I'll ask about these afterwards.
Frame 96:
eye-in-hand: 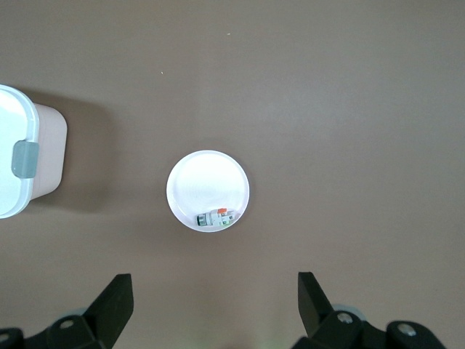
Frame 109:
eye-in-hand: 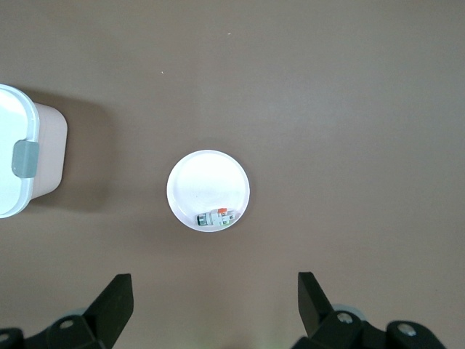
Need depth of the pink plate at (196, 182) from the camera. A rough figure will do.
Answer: I'd estimate 64 cm.
